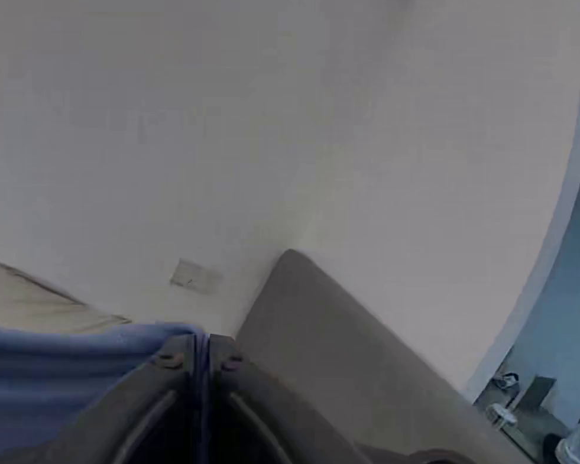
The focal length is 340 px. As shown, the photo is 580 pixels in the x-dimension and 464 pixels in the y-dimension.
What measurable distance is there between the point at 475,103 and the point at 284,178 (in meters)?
0.679

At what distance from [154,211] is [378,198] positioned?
0.718m

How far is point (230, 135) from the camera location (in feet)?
3.514

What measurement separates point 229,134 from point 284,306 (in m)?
0.597

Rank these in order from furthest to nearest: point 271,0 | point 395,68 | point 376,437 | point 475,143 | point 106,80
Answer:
point 395,68 > point 271,0 > point 106,80 > point 475,143 > point 376,437

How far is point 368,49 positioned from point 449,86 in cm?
44.4

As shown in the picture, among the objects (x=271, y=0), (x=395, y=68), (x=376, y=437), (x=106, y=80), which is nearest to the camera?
(x=376, y=437)

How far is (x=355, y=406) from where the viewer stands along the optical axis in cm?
67.9

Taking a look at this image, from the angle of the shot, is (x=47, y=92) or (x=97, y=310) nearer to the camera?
(x=47, y=92)

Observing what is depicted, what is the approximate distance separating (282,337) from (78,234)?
0.752 metres

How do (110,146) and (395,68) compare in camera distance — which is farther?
(395,68)

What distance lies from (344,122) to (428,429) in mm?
1029

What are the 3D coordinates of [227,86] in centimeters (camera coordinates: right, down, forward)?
(-19.0, -47.6, 101.8)

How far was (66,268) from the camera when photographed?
0.979 meters

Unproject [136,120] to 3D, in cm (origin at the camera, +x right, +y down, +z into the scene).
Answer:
(-47.3, -35.3, 93.5)

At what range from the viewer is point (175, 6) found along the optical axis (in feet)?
2.853

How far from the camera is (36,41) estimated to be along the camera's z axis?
2.360ft

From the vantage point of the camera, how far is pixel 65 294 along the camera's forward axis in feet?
3.289

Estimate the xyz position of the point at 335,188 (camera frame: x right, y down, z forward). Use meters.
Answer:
(0.166, -0.151, 1.208)

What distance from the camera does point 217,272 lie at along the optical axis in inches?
47.38

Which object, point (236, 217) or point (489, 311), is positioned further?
point (236, 217)

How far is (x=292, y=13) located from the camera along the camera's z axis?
40.39 inches

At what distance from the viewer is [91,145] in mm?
900
